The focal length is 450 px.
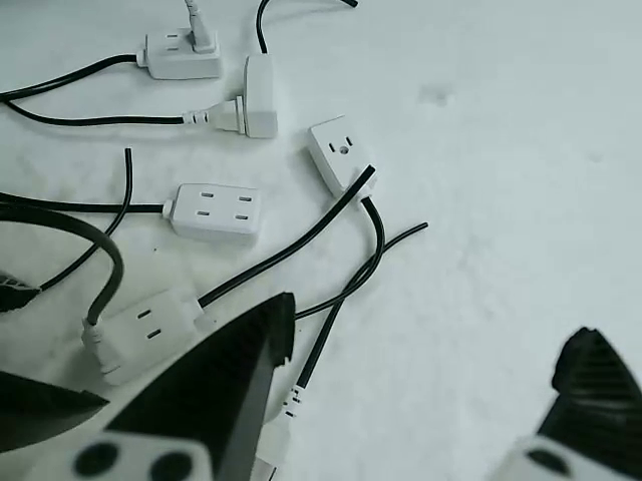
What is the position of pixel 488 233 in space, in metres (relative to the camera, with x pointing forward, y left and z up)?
(0.284, -0.107, 0.000)

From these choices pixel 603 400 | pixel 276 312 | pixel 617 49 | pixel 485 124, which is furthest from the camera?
pixel 617 49

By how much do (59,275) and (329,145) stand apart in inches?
6.71

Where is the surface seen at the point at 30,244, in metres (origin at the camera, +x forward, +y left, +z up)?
(0.263, 0.164, -0.005)

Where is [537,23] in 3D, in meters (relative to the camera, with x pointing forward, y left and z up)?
(0.362, -0.176, 0.167)

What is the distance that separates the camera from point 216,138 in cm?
30.0

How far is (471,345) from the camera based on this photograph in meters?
0.255

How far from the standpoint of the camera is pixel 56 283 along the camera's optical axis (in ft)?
0.830

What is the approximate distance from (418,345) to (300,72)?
0.205 metres

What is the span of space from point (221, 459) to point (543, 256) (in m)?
0.258

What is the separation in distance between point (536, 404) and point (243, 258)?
0.587 feet

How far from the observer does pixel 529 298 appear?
10.55 inches

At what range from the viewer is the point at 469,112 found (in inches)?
12.68

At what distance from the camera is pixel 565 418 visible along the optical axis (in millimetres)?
83

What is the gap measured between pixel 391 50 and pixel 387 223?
0.474ft

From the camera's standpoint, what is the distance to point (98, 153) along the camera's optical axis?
29.1 centimetres

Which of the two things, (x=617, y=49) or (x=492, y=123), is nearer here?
(x=492, y=123)

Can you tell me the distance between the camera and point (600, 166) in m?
0.310

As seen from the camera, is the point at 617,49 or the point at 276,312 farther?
the point at 617,49

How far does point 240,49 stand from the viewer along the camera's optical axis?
0.333 metres

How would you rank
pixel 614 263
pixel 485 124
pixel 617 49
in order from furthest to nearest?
pixel 617 49 → pixel 485 124 → pixel 614 263

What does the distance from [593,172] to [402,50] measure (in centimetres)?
15.9
